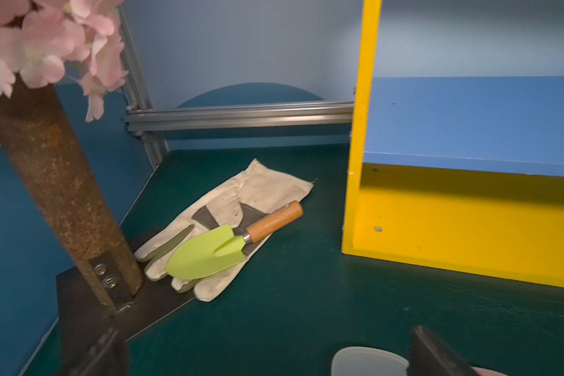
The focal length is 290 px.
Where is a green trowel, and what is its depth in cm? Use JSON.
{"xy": [209, 252], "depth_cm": 36.8}
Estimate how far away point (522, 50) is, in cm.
45.5
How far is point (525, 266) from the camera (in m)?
0.32
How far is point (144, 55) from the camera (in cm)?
52.1
